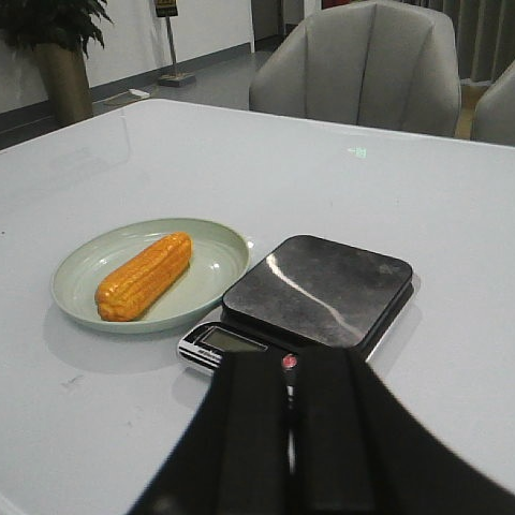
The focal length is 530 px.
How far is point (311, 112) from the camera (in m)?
1.301
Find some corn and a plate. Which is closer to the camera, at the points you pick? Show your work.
Corn: pixel (129, 290), depth ≈ 48.4 cm
Plate: pixel (220, 258), depth ≈ 58.3 cm
Depths: 48.4 < 58.3
Answer: corn
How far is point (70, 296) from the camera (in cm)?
52.6
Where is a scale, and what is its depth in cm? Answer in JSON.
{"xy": [318, 290], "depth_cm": 46.8}
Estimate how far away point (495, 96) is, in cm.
103.6
